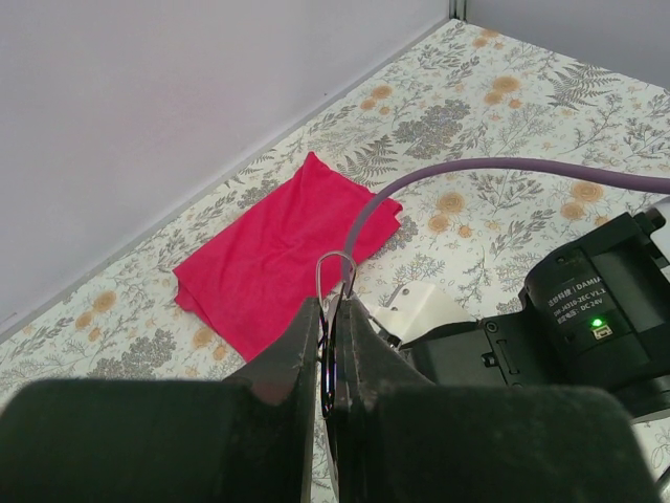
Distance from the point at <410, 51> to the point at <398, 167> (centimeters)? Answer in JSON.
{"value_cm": 32.2}
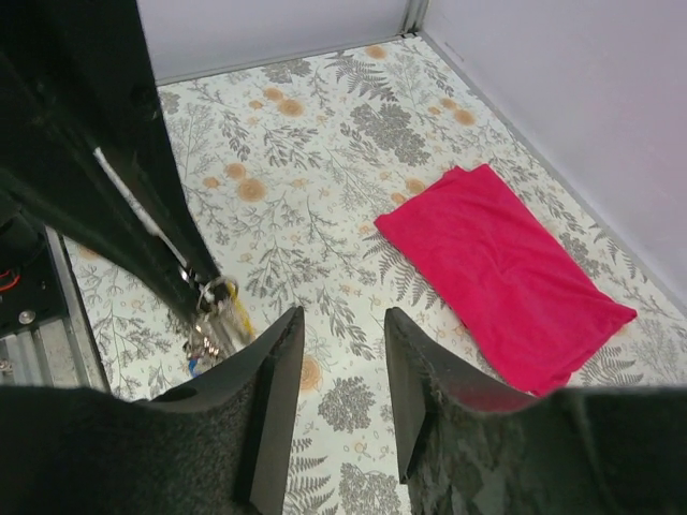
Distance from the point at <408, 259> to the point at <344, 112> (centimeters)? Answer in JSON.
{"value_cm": 28.8}
